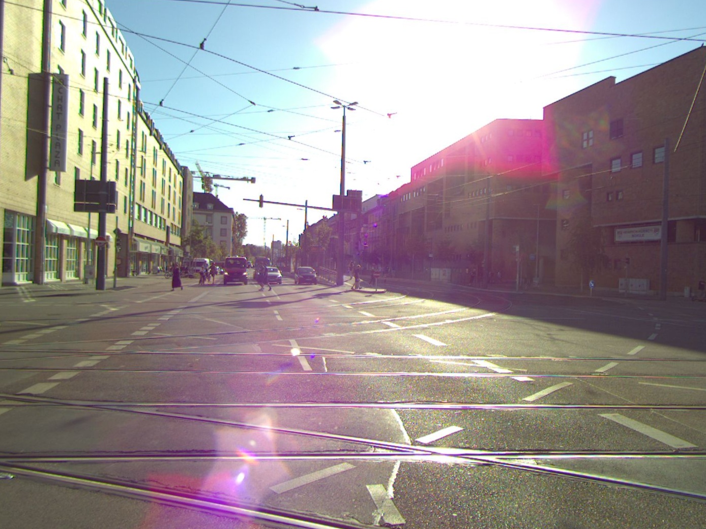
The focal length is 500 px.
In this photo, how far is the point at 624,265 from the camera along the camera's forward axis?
48.6m

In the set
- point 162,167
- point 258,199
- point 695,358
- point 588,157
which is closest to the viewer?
point 695,358

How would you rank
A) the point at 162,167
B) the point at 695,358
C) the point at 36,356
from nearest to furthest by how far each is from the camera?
the point at 36,356
the point at 695,358
the point at 162,167

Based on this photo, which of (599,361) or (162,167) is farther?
(162,167)

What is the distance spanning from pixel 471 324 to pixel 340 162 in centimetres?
2886

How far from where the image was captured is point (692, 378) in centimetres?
756

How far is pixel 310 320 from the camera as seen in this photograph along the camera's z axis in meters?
14.0

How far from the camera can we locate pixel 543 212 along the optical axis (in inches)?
2626

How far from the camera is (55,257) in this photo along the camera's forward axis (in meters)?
33.1

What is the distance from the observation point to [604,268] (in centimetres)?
5103

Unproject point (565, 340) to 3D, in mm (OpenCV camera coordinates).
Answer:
(4758, 1632, 11229)

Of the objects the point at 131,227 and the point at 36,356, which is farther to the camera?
the point at 131,227

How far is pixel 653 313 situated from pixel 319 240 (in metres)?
40.2

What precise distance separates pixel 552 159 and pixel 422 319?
5077cm

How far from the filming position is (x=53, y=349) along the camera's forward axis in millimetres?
8651

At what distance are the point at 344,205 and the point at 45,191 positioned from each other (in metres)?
19.1

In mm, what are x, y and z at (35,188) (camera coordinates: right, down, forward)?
(-18696, -4328, 29485)

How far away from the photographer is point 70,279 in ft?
118

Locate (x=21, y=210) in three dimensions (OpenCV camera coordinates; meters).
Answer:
(-18.25, -2.89, 27.57)

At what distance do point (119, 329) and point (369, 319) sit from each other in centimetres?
675

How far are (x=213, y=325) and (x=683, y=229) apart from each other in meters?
44.6

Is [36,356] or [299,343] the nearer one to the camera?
[36,356]

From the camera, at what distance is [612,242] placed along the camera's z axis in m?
54.4
